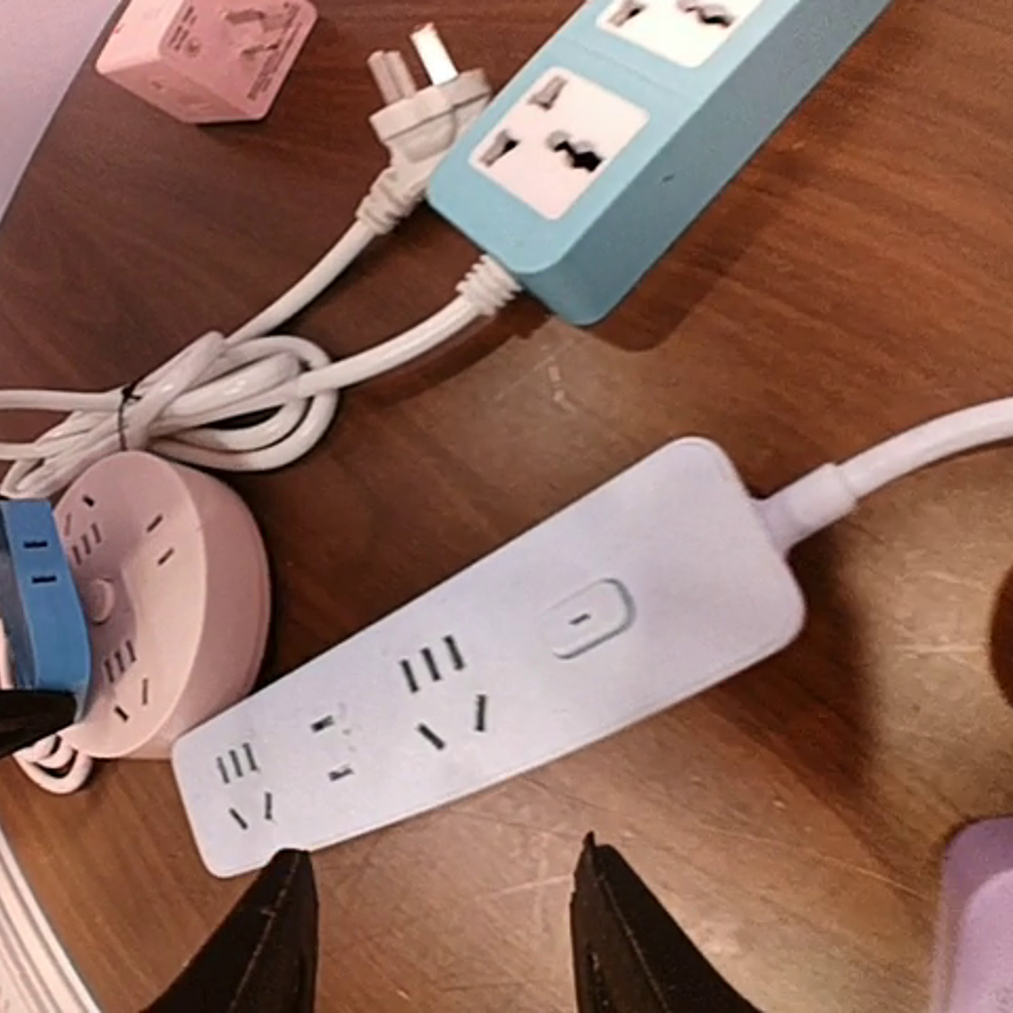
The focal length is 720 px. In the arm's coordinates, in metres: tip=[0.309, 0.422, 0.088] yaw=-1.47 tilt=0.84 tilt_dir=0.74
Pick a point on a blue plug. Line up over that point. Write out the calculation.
Blue plug: at (45, 602)
Where the gripper would land: (621, 797)
Error right in the image ≈ -0.131 m
Error up in the image ≈ 0.046 m
Image right, in the arm's axes = (cos(yaw), sin(yaw)) = (cos(-1.47), sin(-1.47)) = (0.101, -0.995)
Image up, in the arm's axes = (-sin(yaw), cos(yaw)) = (0.995, 0.101)
Move = error right * image right + error up * image up = -0.131 * (0.101, -0.995) + 0.046 * (0.995, 0.101) = (0.033, 0.135) m
Goal = tip + move = (0.309, 0.422) + (0.033, 0.135) = (0.342, 0.557) m
Distance to move = sqrt(0.033^2 + 0.135^2) = 0.139 m
Lined up to begin with (within 0.02 m)? 0.139 >= 0.02, so no
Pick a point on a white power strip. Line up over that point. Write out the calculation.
White power strip: at (486, 676)
Where the gripper would land: (621, 797)
Error right in the image ≈ -0.018 m
Error up in the image ≈ 0.030 m
Image right, in the arm's axes = (cos(yaw), sin(yaw)) = (cos(-1.47), sin(-1.47)) = (0.101, -0.995)
Image up, in the arm's axes = (-sin(yaw), cos(yaw)) = (0.995, 0.101)
Move = error right * image right + error up * image up = -0.018 * (0.101, -0.995) + 0.030 * (0.995, 0.101) = (0.028, 0.021) m
Goal = tip + move = (0.309, 0.422) + (0.028, 0.021) = (0.337, 0.443) m
Distance to move = sqrt(0.028^2 + 0.021^2) = 0.035 m
Lined up to begin with (within 0.02 m)? 0.035 >= 0.02, so no
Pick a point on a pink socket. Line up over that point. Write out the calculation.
Pink socket: at (159, 602)
Where the gripper would land: (621, 797)
Error right in the image ≈ -0.124 m
Error up in the image ≈ 0.050 m
Image right, in the arm's axes = (cos(yaw), sin(yaw)) = (cos(-1.47), sin(-1.47)) = (0.101, -0.995)
Image up, in the arm's axes = (-sin(yaw), cos(yaw)) = (0.995, 0.101)
Move = error right * image right + error up * image up = -0.124 * (0.101, -0.995) + 0.050 * (0.995, 0.101) = (0.037, 0.128) m
Goal = tip + move = (0.309, 0.422) + (0.037, 0.128) = (0.346, 0.550) m
Distance to move = sqrt(0.037^2 + 0.128^2) = 0.133 m
Lined up to begin with (within 0.02 m)? 0.133 >= 0.02, so no
